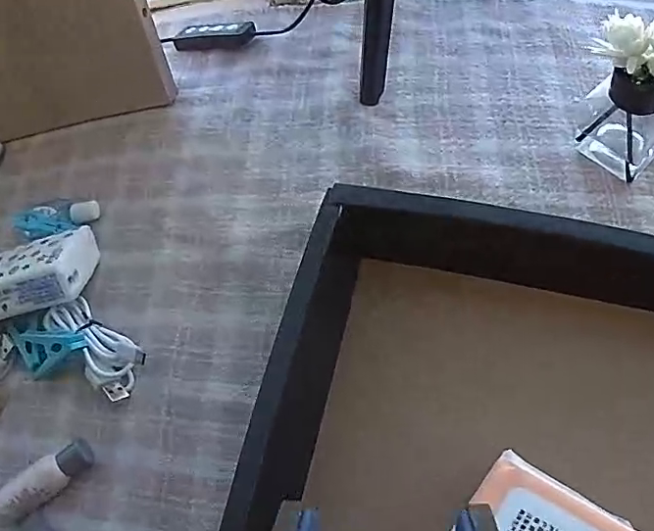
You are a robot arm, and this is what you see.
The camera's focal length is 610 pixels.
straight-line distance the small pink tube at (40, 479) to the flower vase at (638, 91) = 376 millimetres
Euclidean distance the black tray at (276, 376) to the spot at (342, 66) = 245 millimetres
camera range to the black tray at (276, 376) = 251 millimetres
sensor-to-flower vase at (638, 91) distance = 281 millimetres
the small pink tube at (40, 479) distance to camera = 279 millimetres
